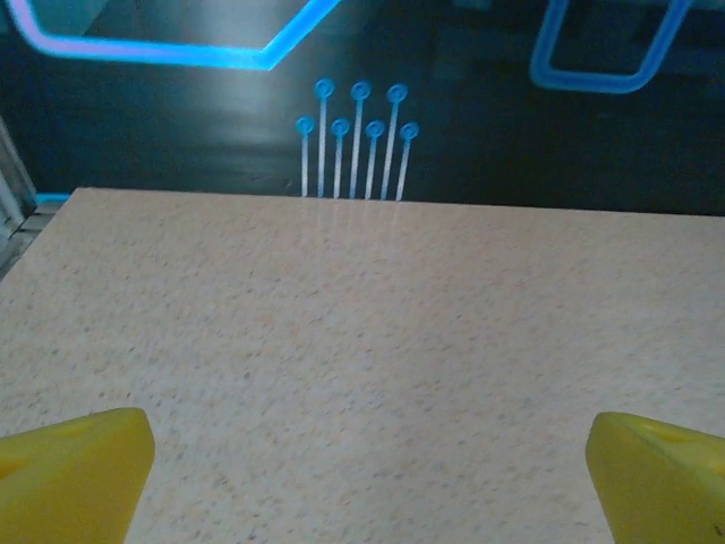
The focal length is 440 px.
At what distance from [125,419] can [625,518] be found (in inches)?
3.74

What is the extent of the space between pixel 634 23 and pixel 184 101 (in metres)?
0.444

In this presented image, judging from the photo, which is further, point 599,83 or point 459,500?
point 599,83

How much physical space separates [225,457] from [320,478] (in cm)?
6.3

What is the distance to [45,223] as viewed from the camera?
1.539 feet

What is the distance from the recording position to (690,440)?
0.073 metres

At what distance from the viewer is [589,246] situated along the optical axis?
491 mm

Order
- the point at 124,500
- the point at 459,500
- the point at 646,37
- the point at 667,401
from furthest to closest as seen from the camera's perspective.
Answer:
the point at 646,37 > the point at 667,401 > the point at 459,500 > the point at 124,500

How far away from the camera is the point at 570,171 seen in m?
0.516

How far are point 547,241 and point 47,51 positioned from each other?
0.534 meters

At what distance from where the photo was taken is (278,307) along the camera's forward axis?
1.259 ft

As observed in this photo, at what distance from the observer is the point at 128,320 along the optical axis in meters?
0.359

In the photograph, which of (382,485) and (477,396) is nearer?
(382,485)

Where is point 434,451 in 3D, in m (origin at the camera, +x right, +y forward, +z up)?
(0.049, 0.298, -0.122)

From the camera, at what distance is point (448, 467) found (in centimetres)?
29.1

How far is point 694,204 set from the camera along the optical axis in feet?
1.824

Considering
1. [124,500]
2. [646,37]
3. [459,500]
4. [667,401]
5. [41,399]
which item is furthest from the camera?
[646,37]

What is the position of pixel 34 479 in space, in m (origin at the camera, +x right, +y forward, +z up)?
(-0.047, 0.062, -0.030)

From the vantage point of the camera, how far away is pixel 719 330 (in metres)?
0.408

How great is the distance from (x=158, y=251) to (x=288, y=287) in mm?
136

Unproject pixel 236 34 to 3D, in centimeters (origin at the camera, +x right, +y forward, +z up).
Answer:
(-11.6, 40.3, 21.8)

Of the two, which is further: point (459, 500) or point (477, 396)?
point (477, 396)

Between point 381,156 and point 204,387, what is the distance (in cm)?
30.4
